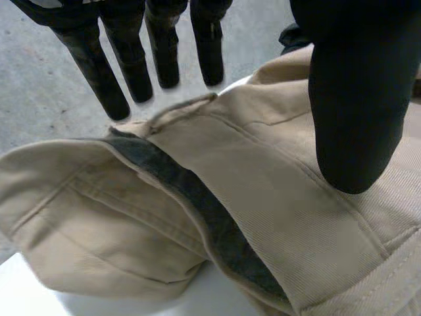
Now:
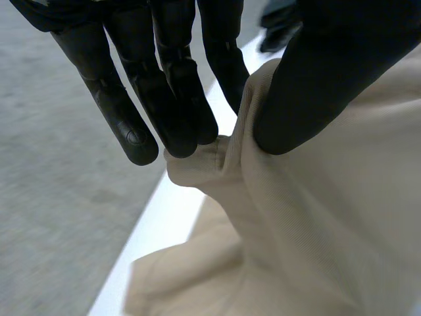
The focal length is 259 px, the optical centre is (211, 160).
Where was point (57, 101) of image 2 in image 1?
[50, 45]
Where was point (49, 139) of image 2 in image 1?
[22, 80]
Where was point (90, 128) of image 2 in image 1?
[76, 88]
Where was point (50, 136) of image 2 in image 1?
[24, 77]
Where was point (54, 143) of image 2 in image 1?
[26, 86]
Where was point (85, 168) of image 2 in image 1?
[51, 127]
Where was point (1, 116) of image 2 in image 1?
out of view
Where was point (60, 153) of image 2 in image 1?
[28, 99]
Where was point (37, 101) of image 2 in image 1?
[27, 34]
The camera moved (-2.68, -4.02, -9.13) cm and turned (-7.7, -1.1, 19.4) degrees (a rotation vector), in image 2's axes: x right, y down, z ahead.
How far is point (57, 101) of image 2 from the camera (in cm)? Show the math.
In image 1: (50, 45)
Lens distortion: small
Without the rotation = (50, 45) rotated by (7.7, 1.1, -19.4) degrees = (12, 67)
Disparity in x = 12 - 57 = -45 px
Pixels from centre = 12 - 211 = -199 px
Depth = (focal length · move right - pixels from centre · move ahead) / disparity = (259 · (-2.68) - (-199) · (-9.13)) / (-45) = (-694.12 - 1816.87) / (-45) = -2510.99 / (-45) = 55.8 cm
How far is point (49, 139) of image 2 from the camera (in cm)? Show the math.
In image 1: (22, 80)
Lens distortion: small
Without the rotation = (22, 80) rotated by (7.7, 1.1, -19.4) degrees = (1, 112)
Disparity in x = 1 - 49 = -48 px
Pixels from centre = 1 - 211 = -210 px
Depth = (focal length · move right - pixels from centre · move ahead) / disparity = (259 · (-2.68) - (-210) · (-9.13)) / (-48) = (-694.12 - 1917.3) / (-48) = -2611.42 / (-48) = 54.4 cm
